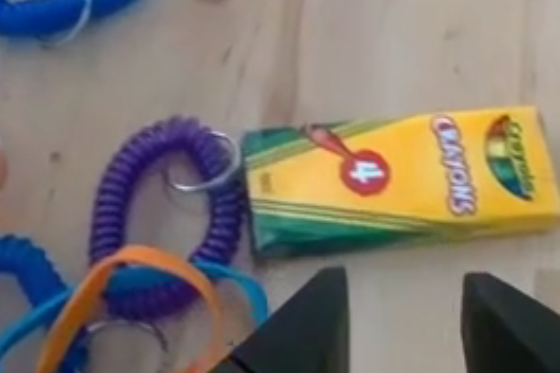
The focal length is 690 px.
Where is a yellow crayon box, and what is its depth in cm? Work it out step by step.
Location: (431, 176)
Edges: (251, 195), (553, 167)
Size in the image = sqrt((553 - 251)**2 + (195 - 167)**2) = 303 px
Actual size ~ 9.6 cm
Distance = focal length * actual size / size in the image = 690 * 9.6 / 303 = 21.9 cm
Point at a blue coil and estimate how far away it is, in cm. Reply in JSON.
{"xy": [30, 18], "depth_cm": 21.3}
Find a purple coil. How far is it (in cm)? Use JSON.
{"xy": [149, 302], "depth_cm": 18.7}
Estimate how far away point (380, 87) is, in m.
0.234
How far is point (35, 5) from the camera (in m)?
0.213
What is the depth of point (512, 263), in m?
0.218
